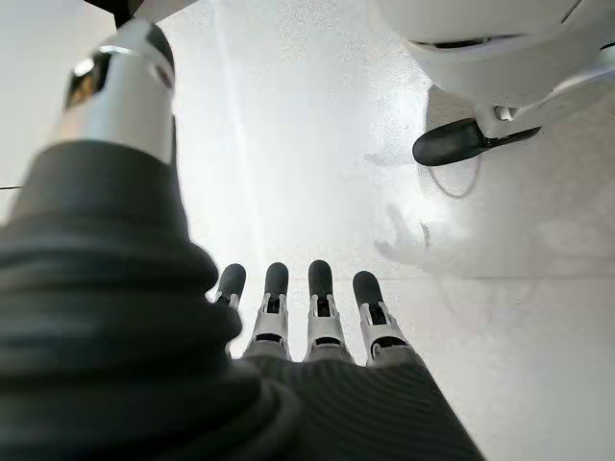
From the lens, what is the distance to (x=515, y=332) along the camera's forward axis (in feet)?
1.827

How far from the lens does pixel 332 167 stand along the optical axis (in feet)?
2.098

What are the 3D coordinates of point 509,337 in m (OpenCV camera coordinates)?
(0.400, 0.225, 0.561)

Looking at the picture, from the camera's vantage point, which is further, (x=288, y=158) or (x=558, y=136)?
(x=288, y=158)

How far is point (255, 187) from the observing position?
2.299ft

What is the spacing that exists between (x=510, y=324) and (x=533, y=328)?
3.4 cm

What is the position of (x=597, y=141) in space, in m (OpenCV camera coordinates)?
(0.464, -0.107, 0.467)

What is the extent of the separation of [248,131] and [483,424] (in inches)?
29.70

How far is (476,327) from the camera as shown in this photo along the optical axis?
1.898 ft

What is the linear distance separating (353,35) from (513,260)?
1.651ft

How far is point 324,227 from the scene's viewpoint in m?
0.652

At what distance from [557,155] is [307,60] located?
18.33 inches

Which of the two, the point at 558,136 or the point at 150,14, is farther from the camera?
the point at 150,14

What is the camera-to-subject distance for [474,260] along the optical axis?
0.562 metres

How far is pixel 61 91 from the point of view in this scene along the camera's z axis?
58.2cm

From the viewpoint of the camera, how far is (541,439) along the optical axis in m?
0.567

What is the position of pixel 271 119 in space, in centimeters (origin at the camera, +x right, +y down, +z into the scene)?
(-3.6, -20.7, 67.1)

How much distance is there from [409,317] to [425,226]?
0.185 metres

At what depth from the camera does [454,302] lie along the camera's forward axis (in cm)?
58.4

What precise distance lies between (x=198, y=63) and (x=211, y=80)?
0.052 metres

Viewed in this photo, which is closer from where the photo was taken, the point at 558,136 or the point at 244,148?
the point at 558,136
